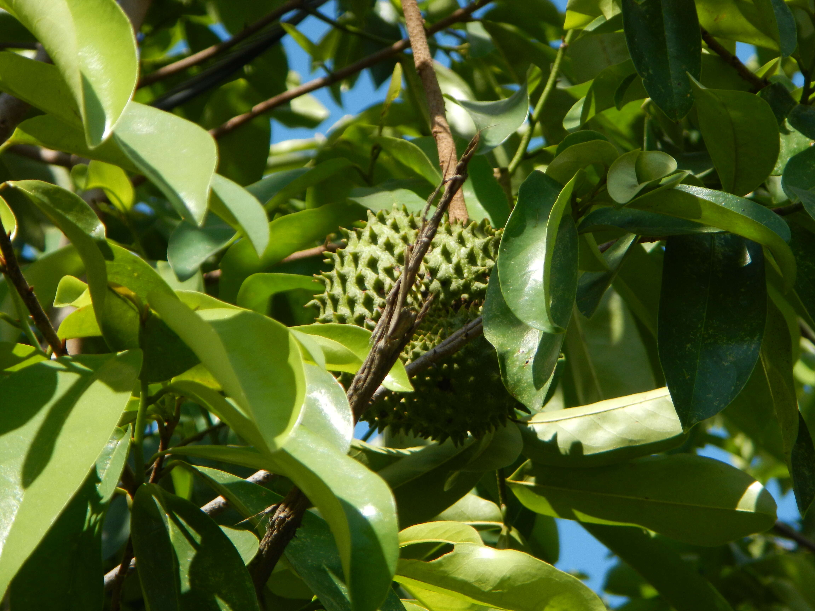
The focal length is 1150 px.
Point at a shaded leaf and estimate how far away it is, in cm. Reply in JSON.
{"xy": [653, 498], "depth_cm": 66.1}
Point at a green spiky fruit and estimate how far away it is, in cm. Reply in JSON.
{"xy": [451, 308], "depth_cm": 68.1}
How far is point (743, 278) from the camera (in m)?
0.585
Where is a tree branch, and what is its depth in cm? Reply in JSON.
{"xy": [277, 537], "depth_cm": 50.1}
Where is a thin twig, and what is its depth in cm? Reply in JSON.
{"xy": [393, 308], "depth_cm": 51.9}
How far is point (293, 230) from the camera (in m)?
0.746
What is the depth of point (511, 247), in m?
0.533
